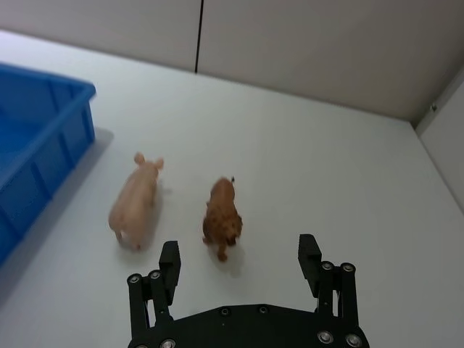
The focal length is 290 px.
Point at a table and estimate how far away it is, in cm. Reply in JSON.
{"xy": [326, 167], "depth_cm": 38.9}
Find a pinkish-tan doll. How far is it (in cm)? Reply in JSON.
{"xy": [134, 206], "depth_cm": 24.3}
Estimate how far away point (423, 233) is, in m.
0.329
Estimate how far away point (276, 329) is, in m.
0.103
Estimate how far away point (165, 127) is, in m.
0.399
